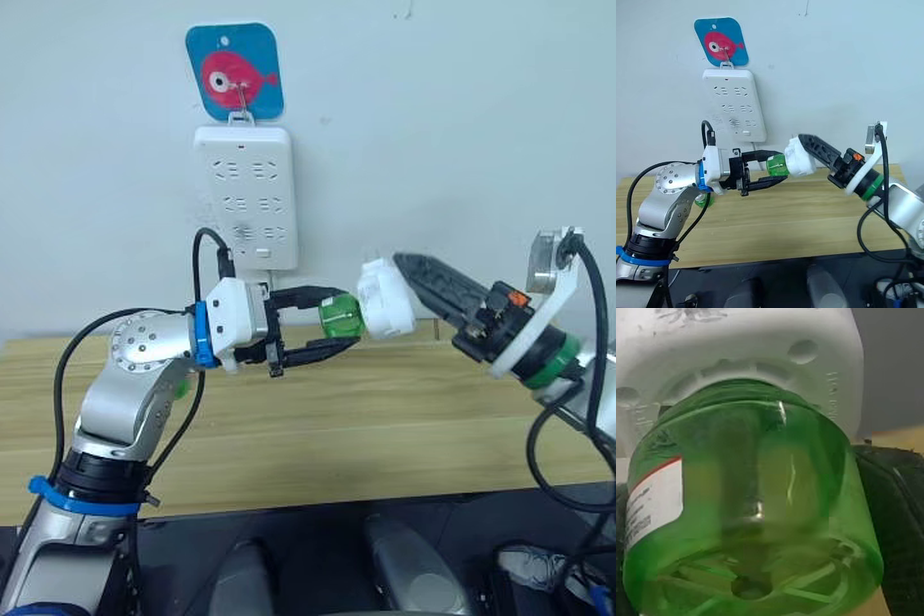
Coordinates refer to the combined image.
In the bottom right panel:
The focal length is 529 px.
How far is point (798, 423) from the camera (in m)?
0.078
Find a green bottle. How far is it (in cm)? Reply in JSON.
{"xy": [746, 513], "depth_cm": 6.9}
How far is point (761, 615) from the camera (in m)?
0.087
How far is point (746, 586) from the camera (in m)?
0.078
